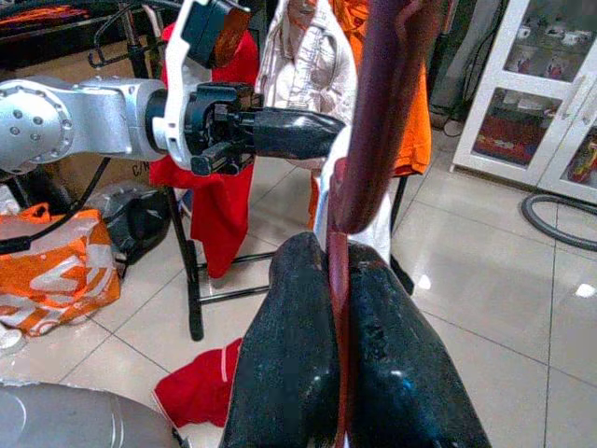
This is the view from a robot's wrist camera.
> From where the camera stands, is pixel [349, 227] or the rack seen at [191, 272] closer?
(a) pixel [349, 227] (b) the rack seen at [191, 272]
(a) pixel [349, 227]
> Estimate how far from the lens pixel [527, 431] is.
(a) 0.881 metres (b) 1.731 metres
(a) 0.881 metres
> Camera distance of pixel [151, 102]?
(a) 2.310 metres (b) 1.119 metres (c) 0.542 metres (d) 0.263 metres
(d) 0.263 metres
